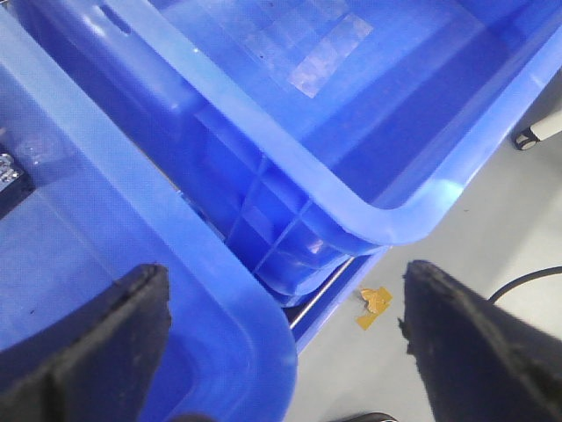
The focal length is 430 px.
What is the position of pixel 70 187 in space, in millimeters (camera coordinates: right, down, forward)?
(-117, -3, 243)

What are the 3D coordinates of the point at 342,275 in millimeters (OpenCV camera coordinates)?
(50, 67, 352)

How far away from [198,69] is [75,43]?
0.290 ft

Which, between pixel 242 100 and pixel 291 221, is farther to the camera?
pixel 291 221

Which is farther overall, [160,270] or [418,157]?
[418,157]

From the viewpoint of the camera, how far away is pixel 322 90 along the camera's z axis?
444mm

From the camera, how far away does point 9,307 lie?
0.925 feet

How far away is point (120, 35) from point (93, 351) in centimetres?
17.8

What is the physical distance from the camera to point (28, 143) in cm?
24.8

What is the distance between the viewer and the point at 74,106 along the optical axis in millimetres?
180

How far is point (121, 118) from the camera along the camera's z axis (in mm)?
272

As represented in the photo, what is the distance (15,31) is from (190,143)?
0.091 metres

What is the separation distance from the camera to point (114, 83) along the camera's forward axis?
236mm

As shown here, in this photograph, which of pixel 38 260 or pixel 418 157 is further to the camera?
pixel 418 157

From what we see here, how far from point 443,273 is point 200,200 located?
22.4 centimetres

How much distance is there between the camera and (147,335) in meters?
0.100

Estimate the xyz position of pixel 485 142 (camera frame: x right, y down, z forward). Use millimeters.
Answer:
(102, -25, 218)

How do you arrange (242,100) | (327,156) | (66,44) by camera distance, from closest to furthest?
(242,100) < (66,44) < (327,156)

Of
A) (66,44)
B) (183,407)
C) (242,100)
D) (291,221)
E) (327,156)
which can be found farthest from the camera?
(327,156)

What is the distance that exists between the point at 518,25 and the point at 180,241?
0.531 meters

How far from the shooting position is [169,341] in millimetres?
288

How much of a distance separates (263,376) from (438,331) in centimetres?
8.6

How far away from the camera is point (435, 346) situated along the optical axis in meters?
0.096
